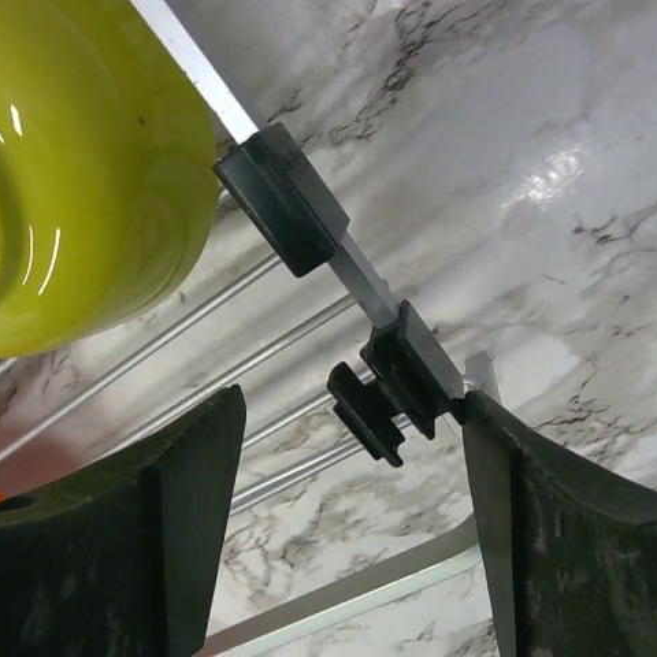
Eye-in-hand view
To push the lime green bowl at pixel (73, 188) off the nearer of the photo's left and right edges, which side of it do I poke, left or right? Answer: Right
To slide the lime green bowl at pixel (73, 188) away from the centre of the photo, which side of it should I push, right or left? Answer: Right
